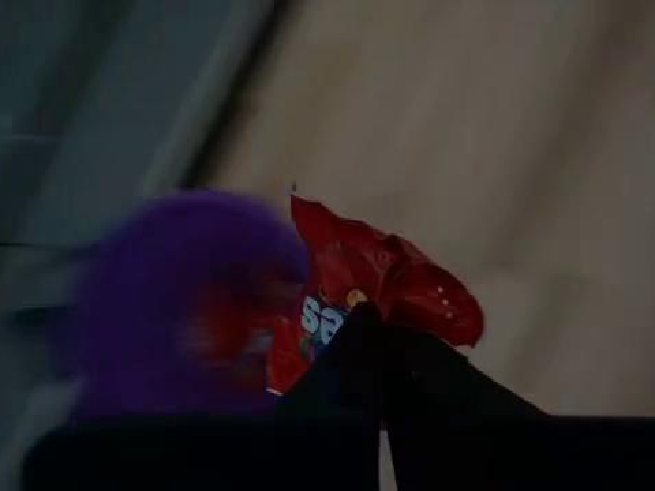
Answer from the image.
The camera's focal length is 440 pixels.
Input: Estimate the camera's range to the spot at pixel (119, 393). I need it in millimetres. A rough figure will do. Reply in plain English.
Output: The spot at pixel (119, 393) sits 275 mm from the camera.
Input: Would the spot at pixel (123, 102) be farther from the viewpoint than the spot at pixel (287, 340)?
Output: yes
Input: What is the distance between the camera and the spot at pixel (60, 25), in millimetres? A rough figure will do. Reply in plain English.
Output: The camera's distance to the spot at pixel (60, 25) comes out to 1484 mm.
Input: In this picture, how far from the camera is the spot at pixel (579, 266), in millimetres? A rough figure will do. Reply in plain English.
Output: In this image, the depth of the spot at pixel (579, 266) is roughly 336 mm.
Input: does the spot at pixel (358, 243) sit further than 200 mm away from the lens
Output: no
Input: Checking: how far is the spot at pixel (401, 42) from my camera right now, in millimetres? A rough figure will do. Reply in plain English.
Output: The spot at pixel (401, 42) has a depth from the camera of 382 mm.
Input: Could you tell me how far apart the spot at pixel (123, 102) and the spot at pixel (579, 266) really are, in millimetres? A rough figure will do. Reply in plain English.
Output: A straight line from the spot at pixel (123, 102) to the spot at pixel (579, 266) would be 1438 mm long.
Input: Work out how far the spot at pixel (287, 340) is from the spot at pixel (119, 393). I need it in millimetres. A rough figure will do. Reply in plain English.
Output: From the spot at pixel (287, 340) to the spot at pixel (119, 393) it is 189 mm.
